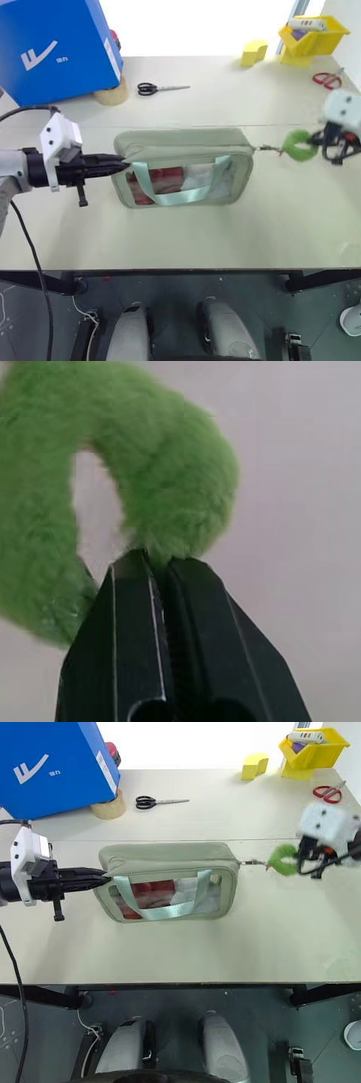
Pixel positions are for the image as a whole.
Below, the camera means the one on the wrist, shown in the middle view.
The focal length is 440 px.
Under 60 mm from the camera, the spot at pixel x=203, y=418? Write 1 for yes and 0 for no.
0
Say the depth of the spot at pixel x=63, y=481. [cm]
9.5 cm from the camera.
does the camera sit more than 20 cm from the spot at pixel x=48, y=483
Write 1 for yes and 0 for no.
0
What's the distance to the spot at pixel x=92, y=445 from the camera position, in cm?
Its depth is about 9.9 cm.
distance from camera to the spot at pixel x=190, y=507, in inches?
Approximately 3.7 in.
